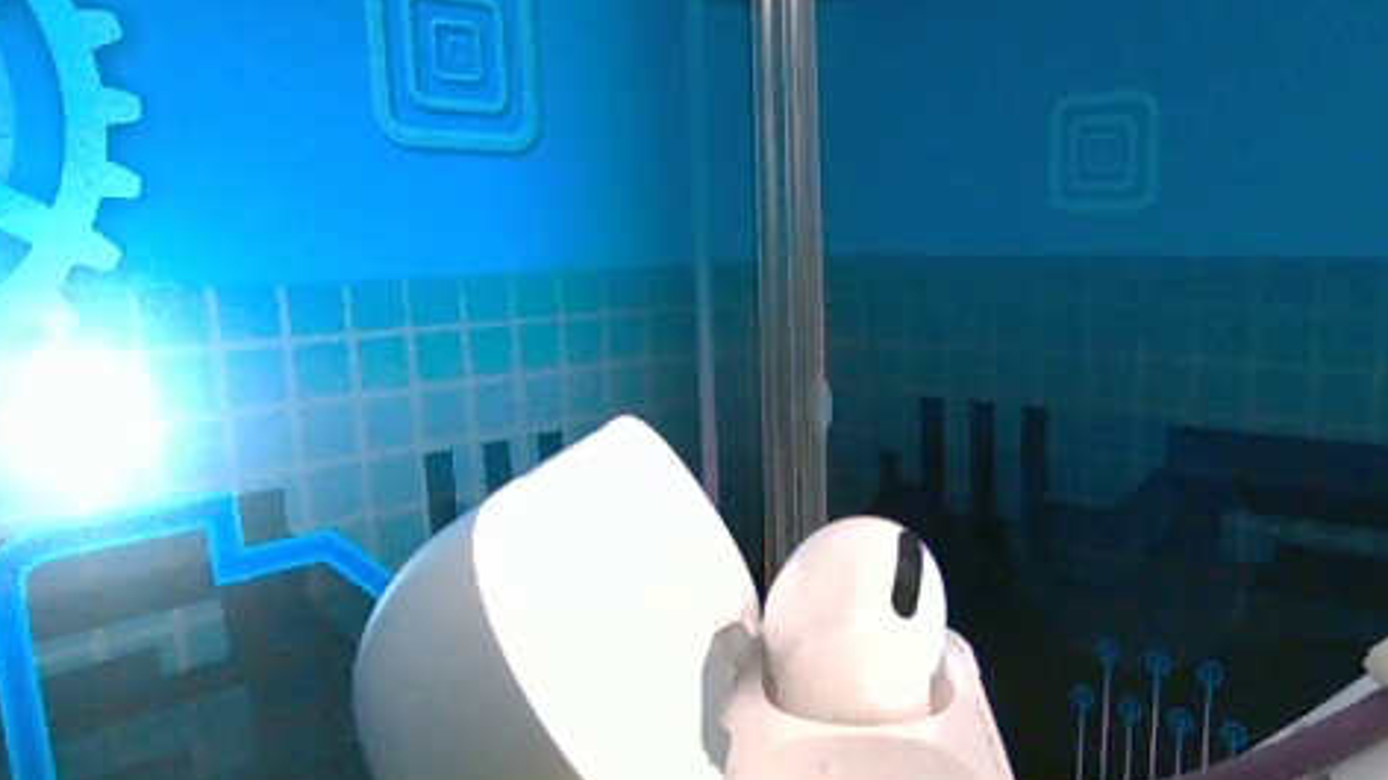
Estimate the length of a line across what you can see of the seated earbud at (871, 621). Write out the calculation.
Physical size ≈ 1.3 cm
Edge pixels: (766, 621), (945, 621)
Size in pixels = 945 - 766 = 179 px
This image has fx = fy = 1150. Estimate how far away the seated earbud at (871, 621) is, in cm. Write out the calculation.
Distance from the camera = focal length × physical size / size in pixels = 1150 × 1.3 / 179 = 8.4 cm
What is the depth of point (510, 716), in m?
0.06
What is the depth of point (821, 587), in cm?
8.4
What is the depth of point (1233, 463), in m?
0.73
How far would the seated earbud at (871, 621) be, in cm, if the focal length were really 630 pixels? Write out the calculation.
Distance from the camera = focal length × physical size / size in pixels = 630 × 1.3 / 179 = 4.6 cm
